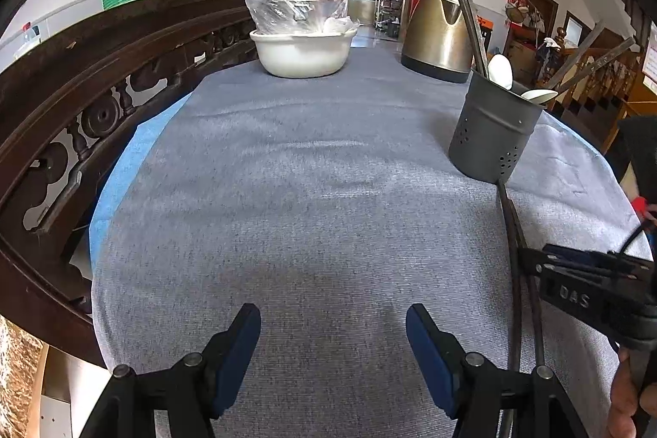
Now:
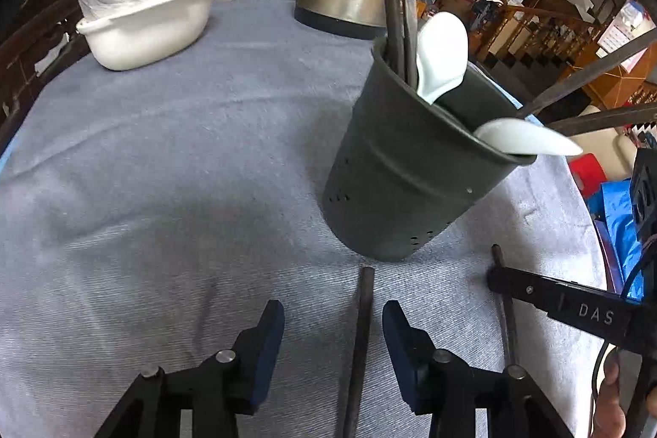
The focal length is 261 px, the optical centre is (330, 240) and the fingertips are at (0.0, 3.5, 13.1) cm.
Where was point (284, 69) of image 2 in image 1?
[408, 93]
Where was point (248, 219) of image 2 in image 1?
[408, 153]
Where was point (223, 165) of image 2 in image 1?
[387, 130]
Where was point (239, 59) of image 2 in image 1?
[375, 84]
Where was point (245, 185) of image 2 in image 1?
[402, 140]
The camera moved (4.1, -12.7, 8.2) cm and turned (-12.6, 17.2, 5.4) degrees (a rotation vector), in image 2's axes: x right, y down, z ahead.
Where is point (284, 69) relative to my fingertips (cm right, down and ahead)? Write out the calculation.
In image 1: (408, 93)
Lens distortion: too large to triangulate
Depth by eye ≈ 21.2 cm
Right of the camera ≈ -4.5 cm
Down from the camera ≈ -16.6 cm
Offset = (right, down, depth) - fingertips = (-4.5, -16.6, 21.2) - (0.0, 3.5, 13.1) = (-4.5, -20.1, 8.1) cm
Is that point where the fingertips would close? no
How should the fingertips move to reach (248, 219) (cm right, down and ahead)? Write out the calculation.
In image 1: (408, 153)
Lens distortion: small
With the camera's turn undone = (408, 153) rotated by (12.6, -17.2, -5.4) degrees = (319, 84)
Shift in y = 84 - 219 = -135 px
Pixels from centre = 84 - 240 = -156 px
Depth = (focal length * move down - pixels from centre * move ahead) / shift = (261 * (-12.7) - (-156) * 8.2) / (-135) = (-3314.7 - (-1279.2)) / (-135) = -2035.5 / (-135) = 15.1 cm
Right of the camera ≈ -4.9 cm
Down from the camera ≈ -1.3 cm
Offset = (right, down, depth) - fingertips = (-4.9, -1.3, 15.1) - (0.0, 3.5, 13.1) = (-4.9, -4.8, 2.0) cm
Is that point where the fingertips would close? no
